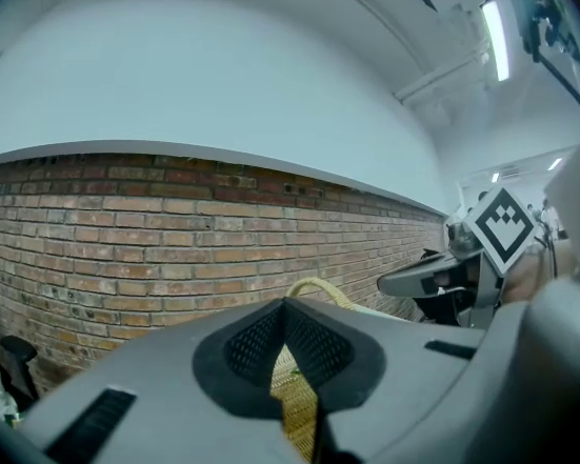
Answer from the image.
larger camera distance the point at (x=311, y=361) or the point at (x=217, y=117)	the point at (x=217, y=117)
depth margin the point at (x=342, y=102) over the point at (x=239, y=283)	190 millimeters
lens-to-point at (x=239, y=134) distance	467 millimeters
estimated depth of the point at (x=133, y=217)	408 millimeters
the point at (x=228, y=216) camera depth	582 millimeters
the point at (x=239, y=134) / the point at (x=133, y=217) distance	474 millimeters
